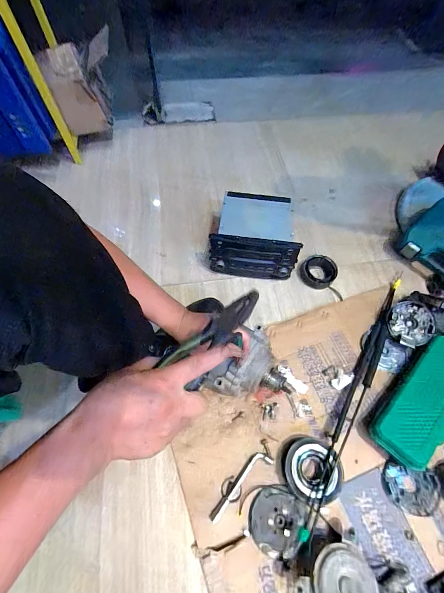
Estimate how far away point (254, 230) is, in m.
0.675
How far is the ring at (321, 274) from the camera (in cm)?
74.8
